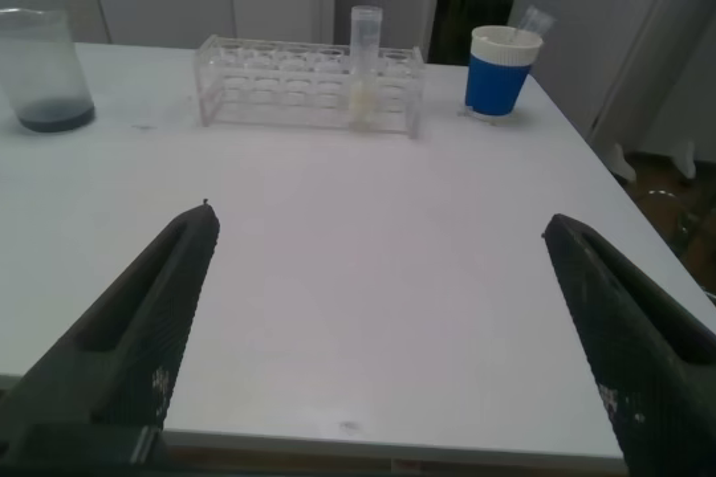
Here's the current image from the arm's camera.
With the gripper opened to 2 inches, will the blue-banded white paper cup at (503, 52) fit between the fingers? No
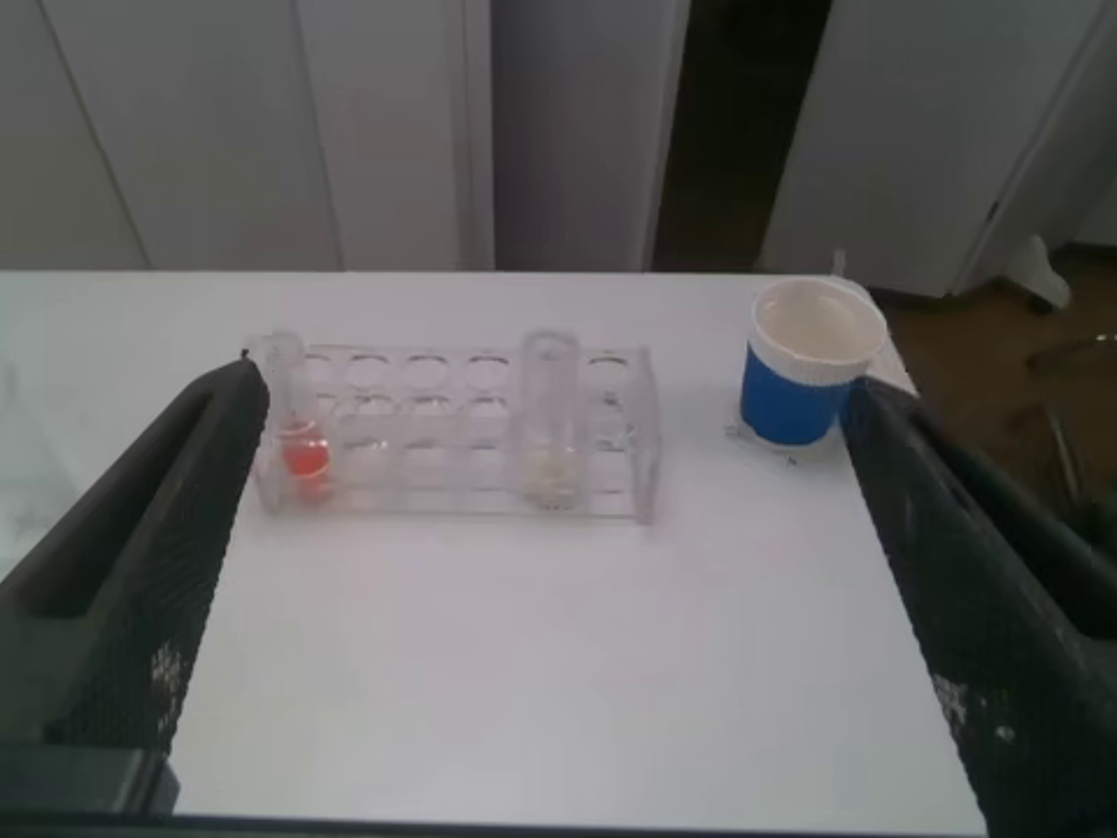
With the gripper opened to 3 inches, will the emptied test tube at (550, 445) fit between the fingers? Yes
